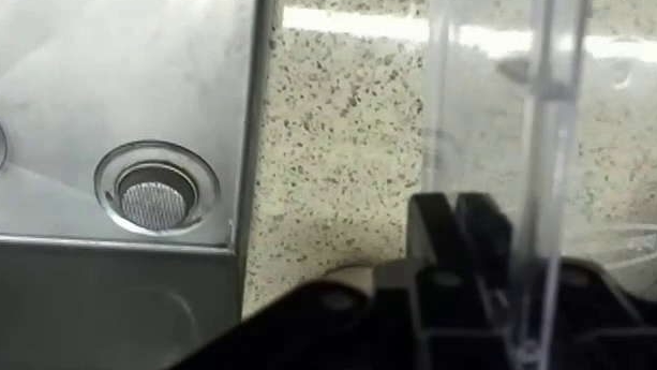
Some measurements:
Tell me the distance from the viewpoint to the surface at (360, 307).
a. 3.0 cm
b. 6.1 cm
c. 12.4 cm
c
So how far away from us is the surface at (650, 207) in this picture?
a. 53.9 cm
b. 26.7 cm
a
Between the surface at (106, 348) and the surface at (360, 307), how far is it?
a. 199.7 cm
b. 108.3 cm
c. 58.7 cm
c
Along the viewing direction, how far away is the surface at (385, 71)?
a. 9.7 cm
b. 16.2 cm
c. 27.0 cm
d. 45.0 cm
d
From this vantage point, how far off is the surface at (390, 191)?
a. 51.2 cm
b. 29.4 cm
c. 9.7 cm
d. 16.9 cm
a
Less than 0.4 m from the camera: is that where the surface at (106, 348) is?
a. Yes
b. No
b
